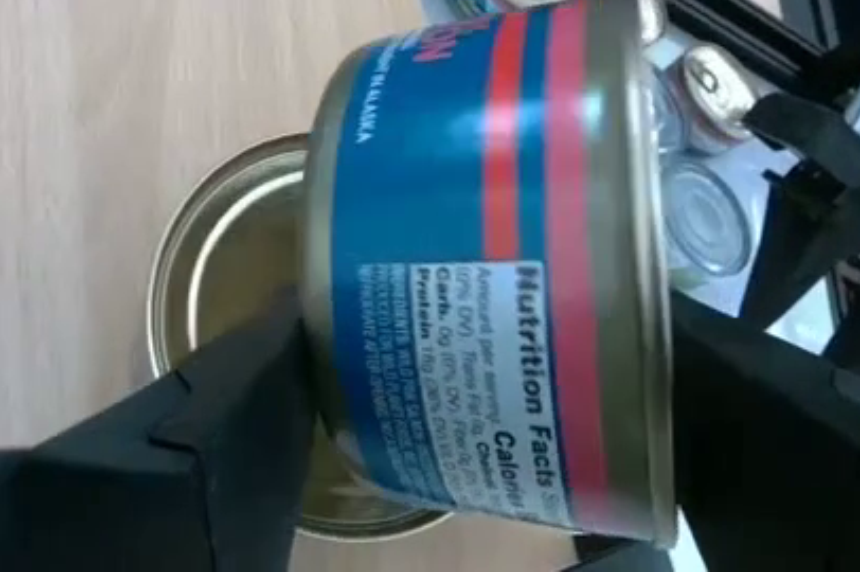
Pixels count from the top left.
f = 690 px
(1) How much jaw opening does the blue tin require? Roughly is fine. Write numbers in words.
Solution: forty-three millimetres
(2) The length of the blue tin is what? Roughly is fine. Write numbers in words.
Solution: sixty-six millimetres
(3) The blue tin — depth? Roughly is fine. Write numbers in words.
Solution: seventy-eight millimetres
